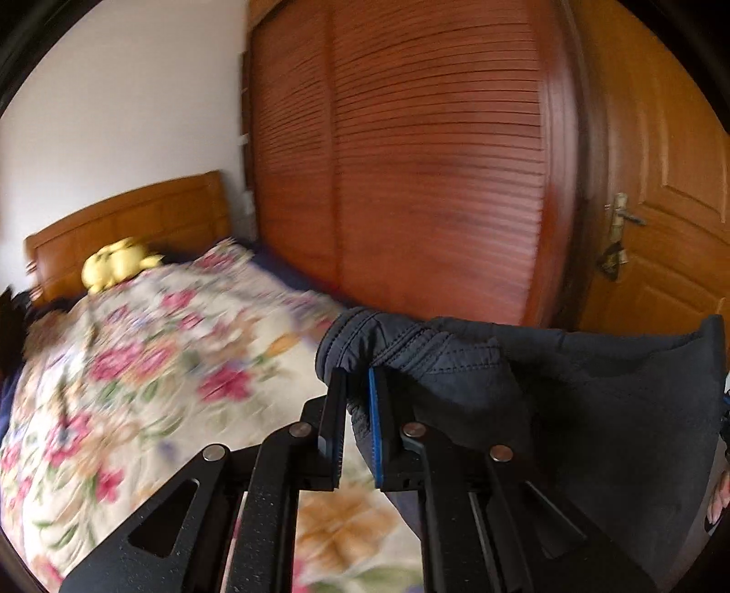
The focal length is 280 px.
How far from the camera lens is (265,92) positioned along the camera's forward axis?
1023 millimetres

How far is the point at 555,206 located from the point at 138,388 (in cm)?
104.2

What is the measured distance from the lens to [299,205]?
3.555ft

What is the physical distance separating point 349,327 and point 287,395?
0.486 m

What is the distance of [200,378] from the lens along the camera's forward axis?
599mm

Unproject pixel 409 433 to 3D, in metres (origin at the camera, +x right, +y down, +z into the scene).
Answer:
(0.015, 0.037, 0.076)

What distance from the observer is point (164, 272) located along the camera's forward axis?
1125 mm

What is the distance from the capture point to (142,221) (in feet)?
3.943

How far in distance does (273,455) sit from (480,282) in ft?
2.069

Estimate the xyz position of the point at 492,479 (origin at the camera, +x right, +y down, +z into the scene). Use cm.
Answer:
(3.5, 4.5, 5.7)

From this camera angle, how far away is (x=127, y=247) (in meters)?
1.040

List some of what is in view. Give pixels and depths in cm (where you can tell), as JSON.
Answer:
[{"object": "floral quilt", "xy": [136, 373], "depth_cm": 60.0}, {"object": "wooden door", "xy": [661, 182]}, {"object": "wooden headboard", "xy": [136, 214], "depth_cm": 117.0}, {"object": "louvred wooden wardrobe", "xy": [434, 159], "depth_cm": 58.6}, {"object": "yellow plush toy", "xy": [116, 264], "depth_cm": 99.8}, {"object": "large dark navy garment", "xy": [570, 392]}]

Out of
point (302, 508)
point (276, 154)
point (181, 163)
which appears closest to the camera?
point (302, 508)

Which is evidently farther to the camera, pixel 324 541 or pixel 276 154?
pixel 276 154

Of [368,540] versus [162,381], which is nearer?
[368,540]

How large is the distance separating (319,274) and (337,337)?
1.004 metres

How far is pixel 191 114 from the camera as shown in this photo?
120.0 cm

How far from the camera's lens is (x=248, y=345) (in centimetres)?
70.3
